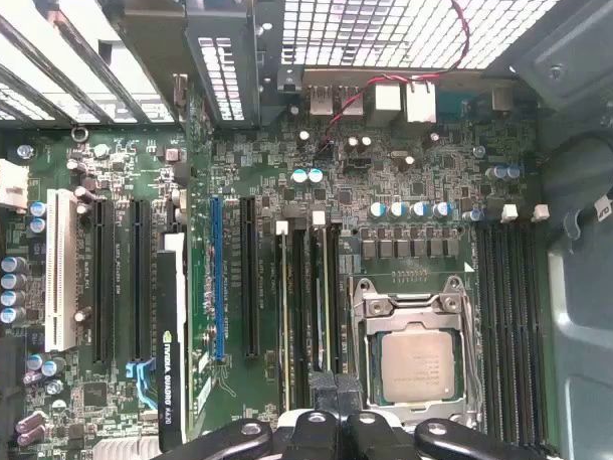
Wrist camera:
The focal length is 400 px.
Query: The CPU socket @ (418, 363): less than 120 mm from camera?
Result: Nope.
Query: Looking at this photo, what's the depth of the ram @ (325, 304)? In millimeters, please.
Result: 231 mm.
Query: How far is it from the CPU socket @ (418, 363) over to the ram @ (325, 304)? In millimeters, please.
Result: 65 mm.
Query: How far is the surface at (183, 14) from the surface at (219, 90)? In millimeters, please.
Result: 56 mm.
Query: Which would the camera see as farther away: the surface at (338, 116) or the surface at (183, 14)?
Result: The surface at (338, 116).
